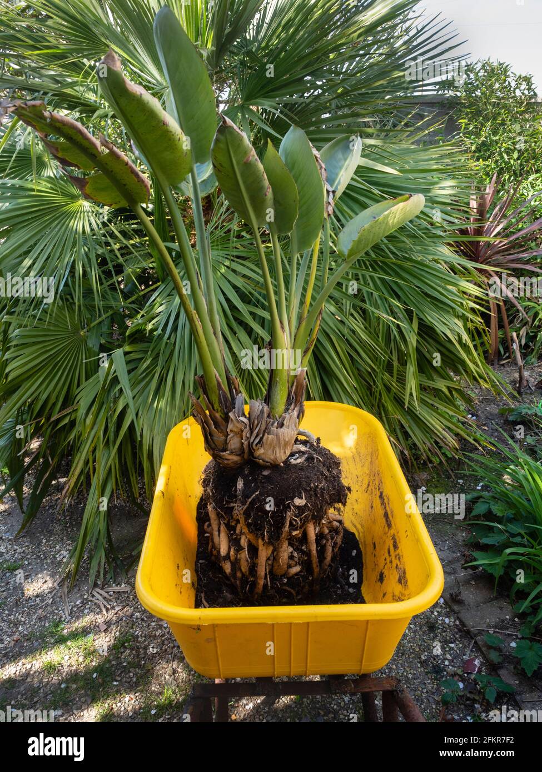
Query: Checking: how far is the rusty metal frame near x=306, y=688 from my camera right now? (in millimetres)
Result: roughly 1342 millimetres
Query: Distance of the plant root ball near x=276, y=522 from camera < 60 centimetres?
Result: no
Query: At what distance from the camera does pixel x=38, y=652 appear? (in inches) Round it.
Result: roughly 77 inches
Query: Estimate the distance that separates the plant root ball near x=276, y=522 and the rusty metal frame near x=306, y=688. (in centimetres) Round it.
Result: roughly 37 centimetres
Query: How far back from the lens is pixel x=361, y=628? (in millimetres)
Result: roughly 1132 millimetres
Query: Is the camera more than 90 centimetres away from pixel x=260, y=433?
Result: yes
